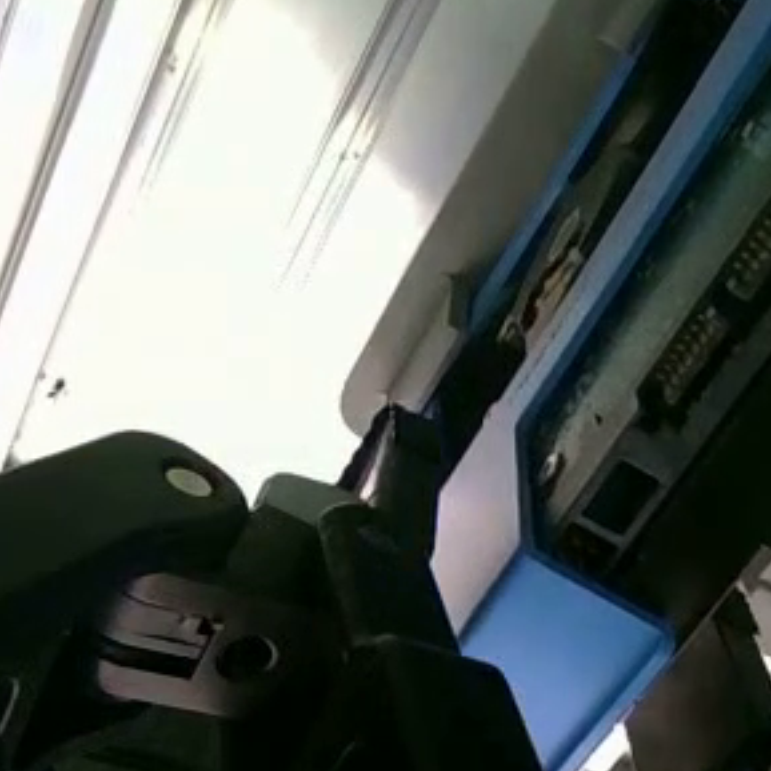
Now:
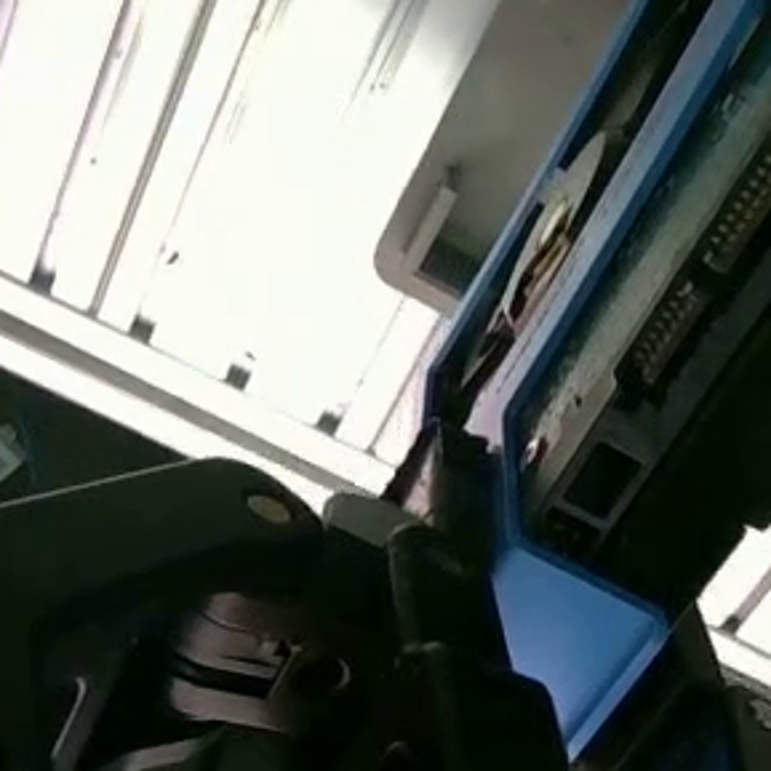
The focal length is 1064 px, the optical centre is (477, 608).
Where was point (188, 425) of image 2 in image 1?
hidden
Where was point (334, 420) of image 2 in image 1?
hidden
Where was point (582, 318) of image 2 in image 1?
moved
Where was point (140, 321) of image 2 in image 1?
hidden
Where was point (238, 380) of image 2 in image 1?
hidden
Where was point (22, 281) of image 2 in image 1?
out of view
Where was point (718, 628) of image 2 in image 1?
out of view
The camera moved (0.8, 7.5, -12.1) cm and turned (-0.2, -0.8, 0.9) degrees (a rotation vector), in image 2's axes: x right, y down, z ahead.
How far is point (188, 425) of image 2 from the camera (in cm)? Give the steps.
Match in image 1: hidden, so can't triangulate
Depth by eye ≈ 43.0 cm
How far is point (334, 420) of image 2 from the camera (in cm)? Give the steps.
Match in image 1: hidden, so can't triangulate
Depth by eye ≈ 43.2 cm
